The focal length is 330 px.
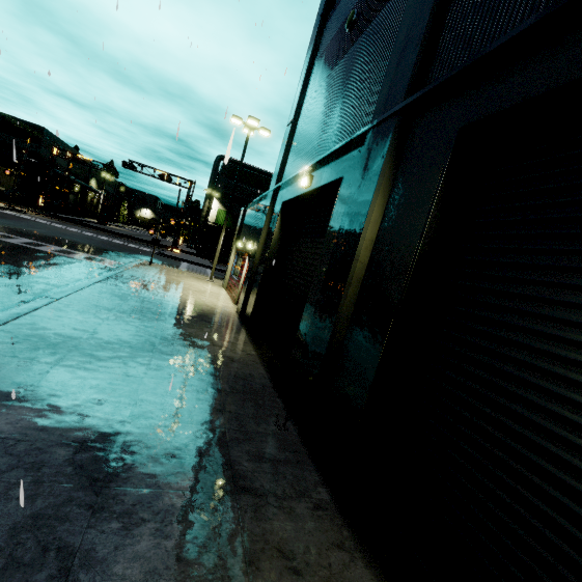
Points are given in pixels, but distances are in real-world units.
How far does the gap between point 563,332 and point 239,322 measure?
32.8ft

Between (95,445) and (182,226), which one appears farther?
(182,226)

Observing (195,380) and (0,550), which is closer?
(0,550)

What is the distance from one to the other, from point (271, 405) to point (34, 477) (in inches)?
135

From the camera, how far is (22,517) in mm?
2467

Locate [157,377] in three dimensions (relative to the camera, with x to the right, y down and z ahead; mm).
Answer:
(-2247, 1454, 5512)

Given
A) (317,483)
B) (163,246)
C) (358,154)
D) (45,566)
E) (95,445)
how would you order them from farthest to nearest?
(163,246) → (358,154) → (317,483) → (95,445) → (45,566)

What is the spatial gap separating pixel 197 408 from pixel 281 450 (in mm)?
1413

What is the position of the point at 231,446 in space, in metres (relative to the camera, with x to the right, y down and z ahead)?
(-0.75, 1.99, 4.14)

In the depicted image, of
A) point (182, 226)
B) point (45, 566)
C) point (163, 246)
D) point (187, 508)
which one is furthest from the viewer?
point (163, 246)

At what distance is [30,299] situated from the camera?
8281 millimetres

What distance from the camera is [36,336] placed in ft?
18.9

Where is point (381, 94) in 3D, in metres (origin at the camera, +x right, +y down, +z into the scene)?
(1.44, -3.13, 5.46)

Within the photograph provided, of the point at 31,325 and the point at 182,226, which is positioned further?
the point at 182,226

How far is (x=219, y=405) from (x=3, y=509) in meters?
2.88

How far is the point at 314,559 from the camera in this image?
2809 millimetres

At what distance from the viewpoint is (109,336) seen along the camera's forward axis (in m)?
6.73

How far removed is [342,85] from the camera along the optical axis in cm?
825

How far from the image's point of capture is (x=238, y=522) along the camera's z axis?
298cm

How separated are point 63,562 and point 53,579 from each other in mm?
119

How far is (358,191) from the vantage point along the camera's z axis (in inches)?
210

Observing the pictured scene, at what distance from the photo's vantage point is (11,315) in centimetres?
629

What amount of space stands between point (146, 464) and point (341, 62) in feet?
32.2
